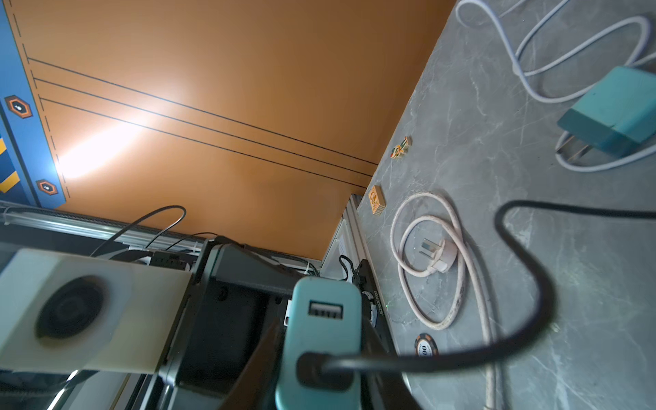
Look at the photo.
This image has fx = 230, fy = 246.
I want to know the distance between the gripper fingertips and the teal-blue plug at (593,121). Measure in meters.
0.23 m

